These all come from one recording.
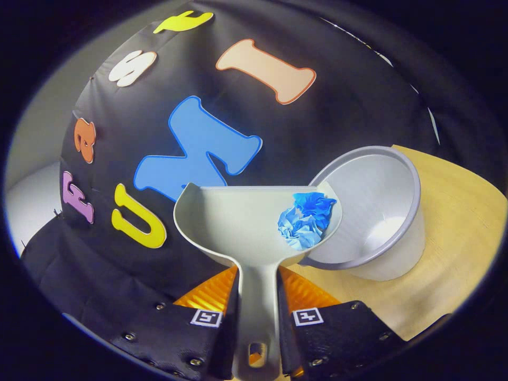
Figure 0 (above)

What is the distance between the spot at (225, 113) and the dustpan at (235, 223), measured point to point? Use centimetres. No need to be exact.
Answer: 38 centimetres
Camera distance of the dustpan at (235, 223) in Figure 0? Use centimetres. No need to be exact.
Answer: 18 centimetres
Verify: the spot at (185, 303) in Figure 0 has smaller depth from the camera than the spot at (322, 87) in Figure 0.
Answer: yes
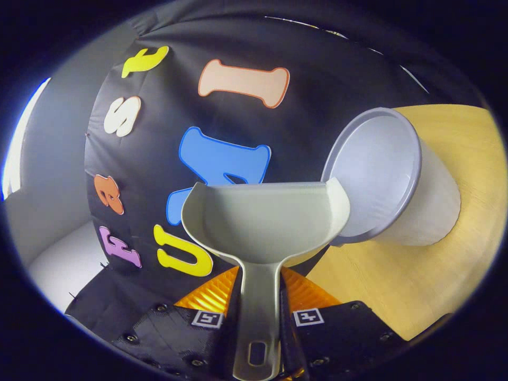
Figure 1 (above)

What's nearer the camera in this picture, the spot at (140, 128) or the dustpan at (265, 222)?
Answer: the dustpan at (265, 222)
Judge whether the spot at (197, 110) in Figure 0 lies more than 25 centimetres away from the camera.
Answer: yes
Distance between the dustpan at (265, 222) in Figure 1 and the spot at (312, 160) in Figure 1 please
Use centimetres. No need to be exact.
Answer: 37 centimetres
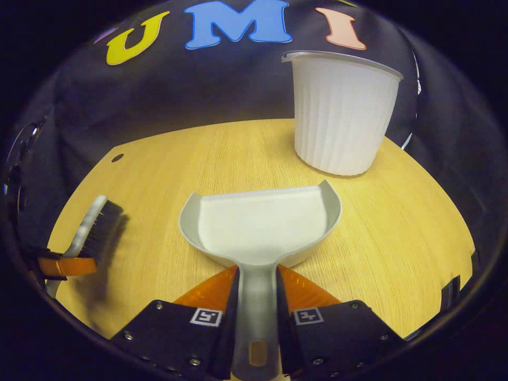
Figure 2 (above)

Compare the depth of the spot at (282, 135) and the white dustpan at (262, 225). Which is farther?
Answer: the spot at (282, 135)
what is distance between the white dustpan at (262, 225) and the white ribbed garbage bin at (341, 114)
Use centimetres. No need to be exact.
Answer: 21 centimetres
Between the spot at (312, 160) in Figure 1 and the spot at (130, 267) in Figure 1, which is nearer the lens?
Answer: the spot at (312, 160) in Figure 1
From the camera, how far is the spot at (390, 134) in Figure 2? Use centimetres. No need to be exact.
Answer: 49 centimetres
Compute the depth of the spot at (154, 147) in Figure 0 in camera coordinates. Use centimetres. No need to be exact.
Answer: 46 centimetres
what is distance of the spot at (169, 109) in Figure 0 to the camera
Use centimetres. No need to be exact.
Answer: 42 centimetres
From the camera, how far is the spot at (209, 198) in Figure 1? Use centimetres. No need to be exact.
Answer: 22 centimetres
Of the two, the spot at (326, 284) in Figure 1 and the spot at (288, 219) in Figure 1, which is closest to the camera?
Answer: the spot at (288, 219) in Figure 1
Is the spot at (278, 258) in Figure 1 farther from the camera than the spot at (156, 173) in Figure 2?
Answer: no
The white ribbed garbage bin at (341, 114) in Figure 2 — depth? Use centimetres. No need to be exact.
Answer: 20 centimetres
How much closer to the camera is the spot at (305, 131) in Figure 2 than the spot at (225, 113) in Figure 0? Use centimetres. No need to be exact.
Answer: 16 centimetres
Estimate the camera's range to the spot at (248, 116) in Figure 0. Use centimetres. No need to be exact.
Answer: 43 centimetres
